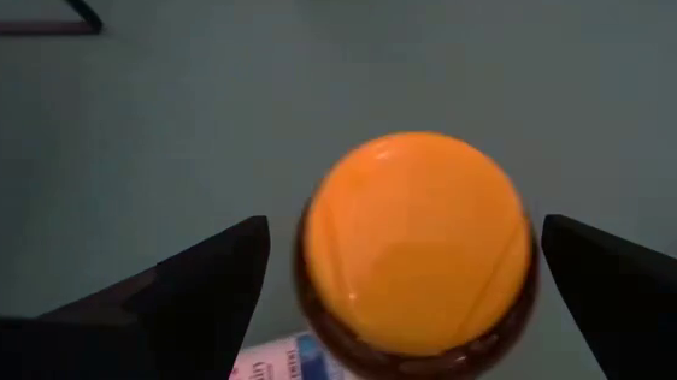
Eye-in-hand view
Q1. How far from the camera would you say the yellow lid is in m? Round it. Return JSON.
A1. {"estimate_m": 0.08}

